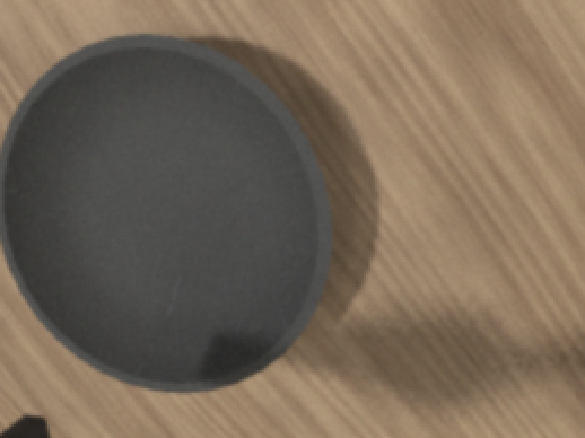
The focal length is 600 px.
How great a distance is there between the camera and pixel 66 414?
0.18 metres

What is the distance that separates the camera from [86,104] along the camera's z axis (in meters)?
0.14

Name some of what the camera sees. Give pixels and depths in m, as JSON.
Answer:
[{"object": "bowl", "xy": [163, 213], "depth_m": 0.154}]

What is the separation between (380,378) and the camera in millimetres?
161

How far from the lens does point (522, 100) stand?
13.5 centimetres

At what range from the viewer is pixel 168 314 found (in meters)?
0.16

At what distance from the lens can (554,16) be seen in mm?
129
